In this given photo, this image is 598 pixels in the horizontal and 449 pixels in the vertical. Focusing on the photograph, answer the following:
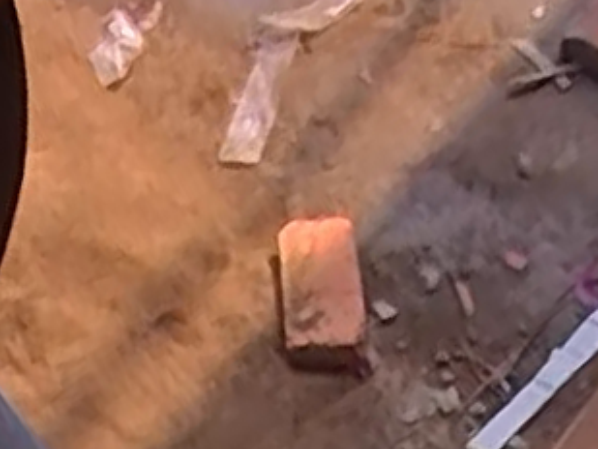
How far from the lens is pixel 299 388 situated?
3.940ft

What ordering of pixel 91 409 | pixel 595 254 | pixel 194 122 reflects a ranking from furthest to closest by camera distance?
1. pixel 194 122
2. pixel 595 254
3. pixel 91 409

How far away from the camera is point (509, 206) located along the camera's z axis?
1336mm

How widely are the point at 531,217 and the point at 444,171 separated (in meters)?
0.106

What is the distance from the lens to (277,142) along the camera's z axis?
1.437 meters

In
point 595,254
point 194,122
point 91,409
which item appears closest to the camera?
point 91,409

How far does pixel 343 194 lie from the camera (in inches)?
53.27

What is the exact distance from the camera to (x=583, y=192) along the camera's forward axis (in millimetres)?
1336

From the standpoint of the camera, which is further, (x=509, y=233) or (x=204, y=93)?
(x=204, y=93)

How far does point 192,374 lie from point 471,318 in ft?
0.905

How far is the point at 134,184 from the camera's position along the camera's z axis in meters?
1.323

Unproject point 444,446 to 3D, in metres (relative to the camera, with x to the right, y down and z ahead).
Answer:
(0.133, 0.204, 1.187)

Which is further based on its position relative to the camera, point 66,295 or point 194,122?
point 194,122

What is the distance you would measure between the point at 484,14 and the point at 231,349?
1.759ft

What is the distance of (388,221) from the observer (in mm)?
1325

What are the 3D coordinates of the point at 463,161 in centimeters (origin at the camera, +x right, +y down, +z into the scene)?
(17.5, -6.6, 139.1)

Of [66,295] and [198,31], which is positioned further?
[198,31]

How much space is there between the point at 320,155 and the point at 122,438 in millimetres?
419

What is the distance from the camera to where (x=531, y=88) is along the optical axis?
4.652 ft

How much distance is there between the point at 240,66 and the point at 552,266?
1.467ft

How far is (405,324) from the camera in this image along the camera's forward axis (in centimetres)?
126.0

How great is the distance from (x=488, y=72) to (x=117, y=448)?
611 millimetres

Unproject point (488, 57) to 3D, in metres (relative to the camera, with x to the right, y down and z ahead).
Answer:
(0.210, -0.185, 1.460)
